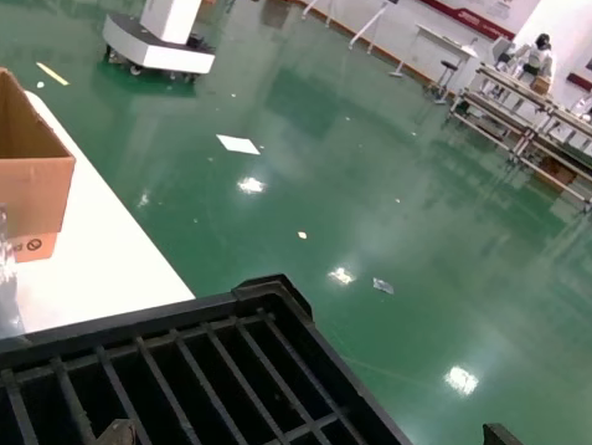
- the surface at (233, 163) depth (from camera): 2.804 meters
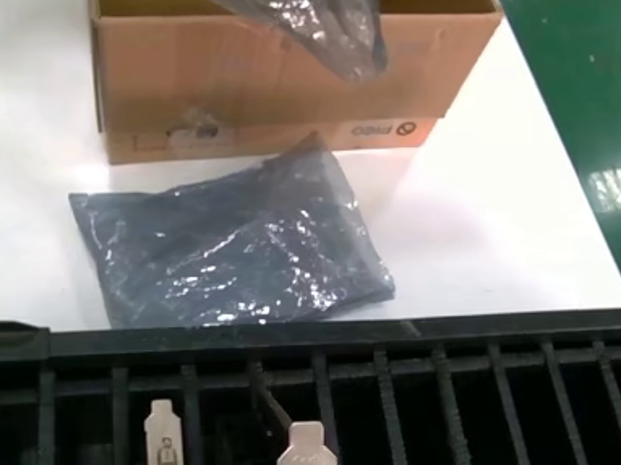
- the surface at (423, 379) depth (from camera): 0.399 meters
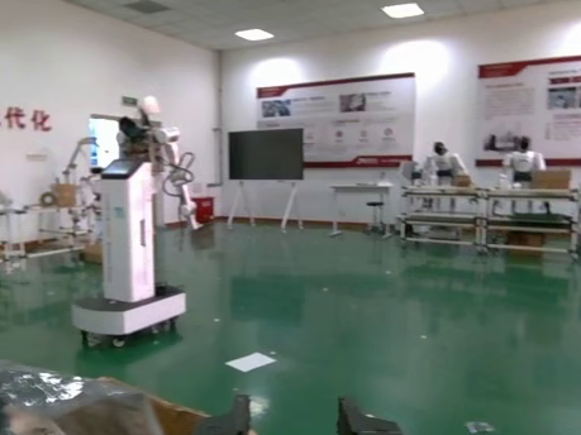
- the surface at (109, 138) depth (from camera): 6.623 meters
